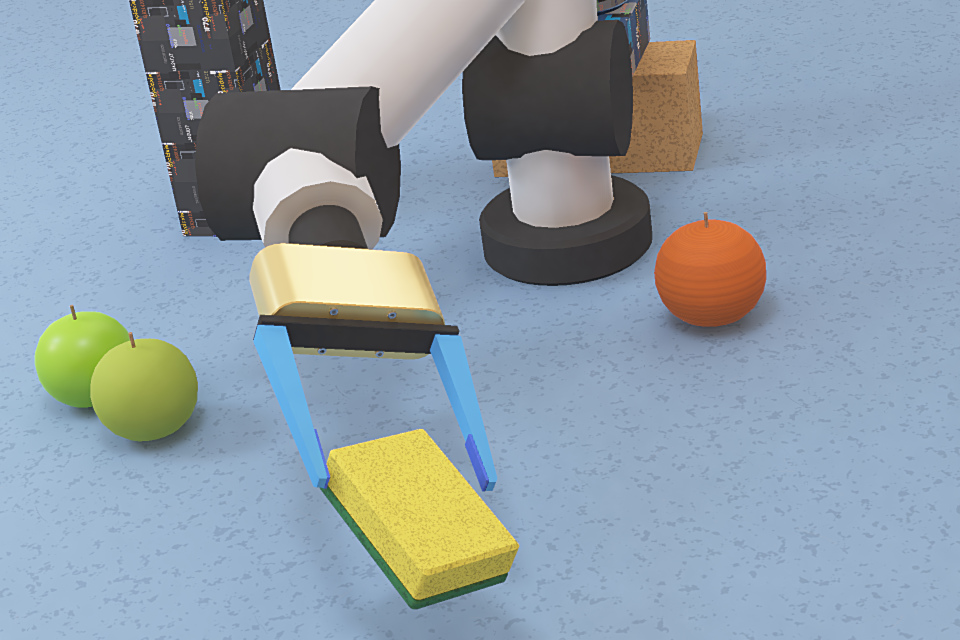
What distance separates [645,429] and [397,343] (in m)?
0.172

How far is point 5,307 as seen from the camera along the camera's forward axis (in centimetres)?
135.1

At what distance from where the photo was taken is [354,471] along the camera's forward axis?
2.919ft

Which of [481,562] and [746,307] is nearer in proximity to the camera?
[481,562]

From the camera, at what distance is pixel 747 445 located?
3.457 feet

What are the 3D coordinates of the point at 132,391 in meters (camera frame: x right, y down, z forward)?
(-0.215, 0.044, 1.111)

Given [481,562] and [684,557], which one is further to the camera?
[684,557]

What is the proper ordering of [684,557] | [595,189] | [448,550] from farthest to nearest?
[595,189], [684,557], [448,550]

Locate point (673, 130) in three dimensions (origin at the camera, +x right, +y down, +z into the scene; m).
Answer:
(0.150, -0.147, 1.393)

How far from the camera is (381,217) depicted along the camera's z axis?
1078 millimetres

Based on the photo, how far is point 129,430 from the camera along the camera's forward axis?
112.2 cm

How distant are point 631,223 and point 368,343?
320 mm

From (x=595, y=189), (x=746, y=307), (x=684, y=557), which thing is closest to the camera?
(x=684, y=557)

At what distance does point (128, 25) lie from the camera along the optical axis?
1.932 metres

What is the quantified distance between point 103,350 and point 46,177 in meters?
0.453

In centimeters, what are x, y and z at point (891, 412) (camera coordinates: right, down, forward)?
(24.4, 5.5, 106.5)

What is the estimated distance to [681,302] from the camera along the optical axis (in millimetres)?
1157

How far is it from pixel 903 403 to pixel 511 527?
0.252 metres

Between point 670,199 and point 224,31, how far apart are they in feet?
1.170

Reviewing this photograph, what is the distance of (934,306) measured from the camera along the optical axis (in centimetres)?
117.0

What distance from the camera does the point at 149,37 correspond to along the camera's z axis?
4.403 ft

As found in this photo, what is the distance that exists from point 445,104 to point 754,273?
0.522 metres

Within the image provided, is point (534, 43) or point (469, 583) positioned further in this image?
point (534, 43)
